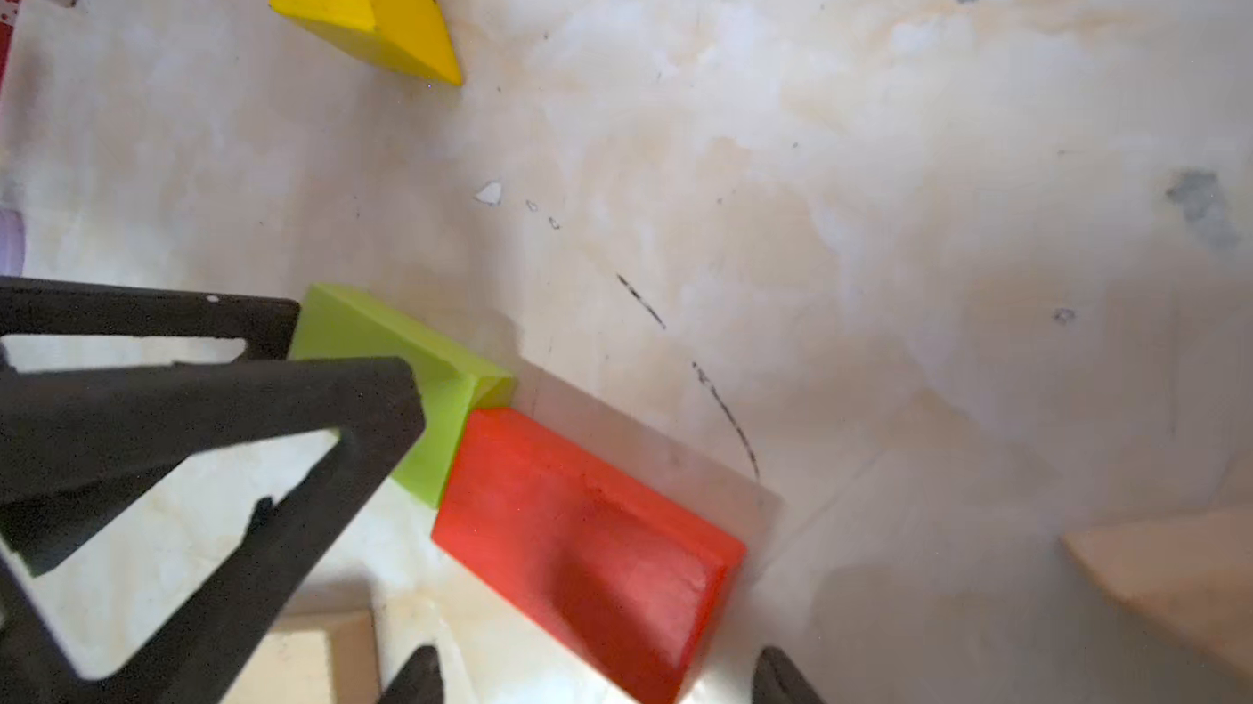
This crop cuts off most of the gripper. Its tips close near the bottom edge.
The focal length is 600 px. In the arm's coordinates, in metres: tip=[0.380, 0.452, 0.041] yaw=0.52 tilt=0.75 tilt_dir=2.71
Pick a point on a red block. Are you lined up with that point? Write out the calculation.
Red block: pixel (560, 534)
Spot straight below the gripper: (616, 668)
Offset right in the picture ≈ -0.011 m
Offset up in the picture ≈ 0.020 m
Picture right, in the arm's axes = (cos(yaw), sin(yaw)) = (cos(0.52), sin(0.52)) = (0.868, 0.497)
Picture up, in the arm's axes = (-sin(yaw), cos(yaw)) = (-0.497, 0.868)
Move = offset right × picture right + offset up × picture up = -0.011 × (0.868, 0.497) + 0.020 × (-0.497, 0.868) = (-0.019, 0.012) m
New position = tip + move = (0.380, 0.452) + (-0.019, 0.012) = (0.361, 0.464) m
Distance to move = √((-0.019)² + 0.012²) = 0.022 m
Lined up (within 0.02 m)? 0.022 ≥ 0.02, so no
